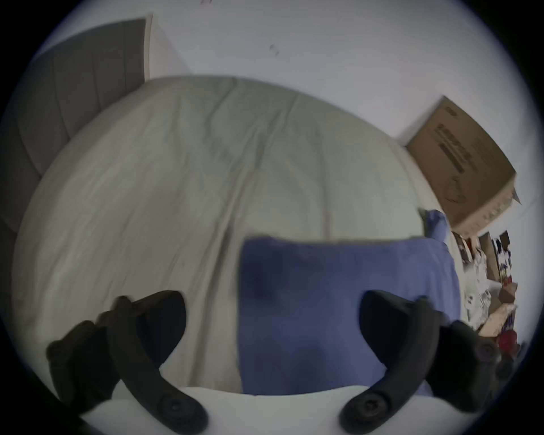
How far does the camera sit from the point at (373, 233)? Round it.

23 centimetres

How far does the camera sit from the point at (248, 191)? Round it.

20 centimetres

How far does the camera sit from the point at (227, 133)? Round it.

25 centimetres

